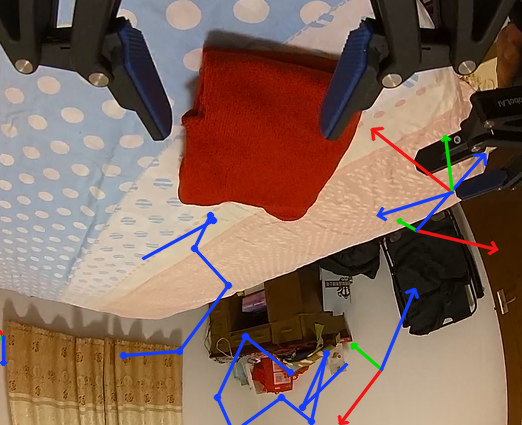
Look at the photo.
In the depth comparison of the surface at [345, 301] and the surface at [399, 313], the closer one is the surface at [399, 313].
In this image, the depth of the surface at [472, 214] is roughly 1.50 metres.
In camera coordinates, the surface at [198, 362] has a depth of 2.24 metres.
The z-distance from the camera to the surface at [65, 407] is 1.24 metres.
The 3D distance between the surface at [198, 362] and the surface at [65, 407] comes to 1.30 metres.
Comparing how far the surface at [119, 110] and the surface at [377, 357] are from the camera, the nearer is the surface at [119, 110].
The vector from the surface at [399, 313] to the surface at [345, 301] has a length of 0.49 metres.
